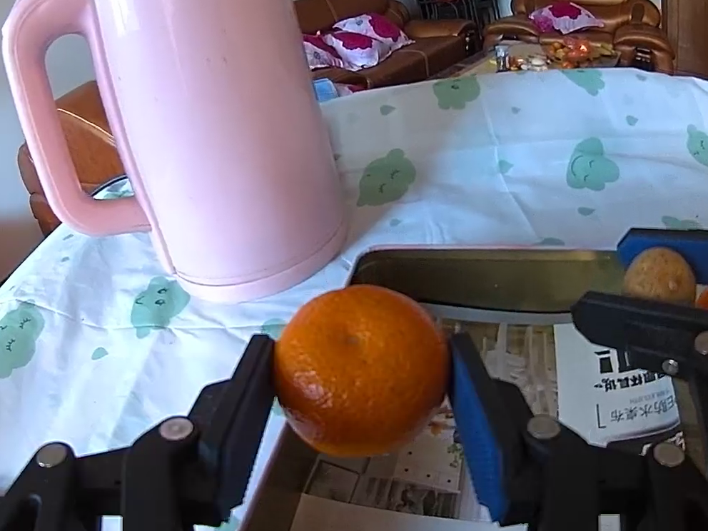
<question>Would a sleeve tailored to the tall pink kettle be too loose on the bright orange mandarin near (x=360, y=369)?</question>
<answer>Yes</answer>
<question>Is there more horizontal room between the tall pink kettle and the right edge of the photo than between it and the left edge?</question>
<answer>Yes</answer>
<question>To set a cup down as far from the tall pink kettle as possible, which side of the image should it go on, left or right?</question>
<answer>Right</answer>
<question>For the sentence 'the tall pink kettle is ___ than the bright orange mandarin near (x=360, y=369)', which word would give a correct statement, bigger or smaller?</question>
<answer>Bigger</answer>
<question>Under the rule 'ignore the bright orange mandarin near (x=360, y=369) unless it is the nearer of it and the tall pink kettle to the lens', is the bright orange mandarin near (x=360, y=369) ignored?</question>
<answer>No</answer>
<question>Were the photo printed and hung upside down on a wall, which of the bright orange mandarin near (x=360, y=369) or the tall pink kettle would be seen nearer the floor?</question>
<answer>The tall pink kettle</answer>
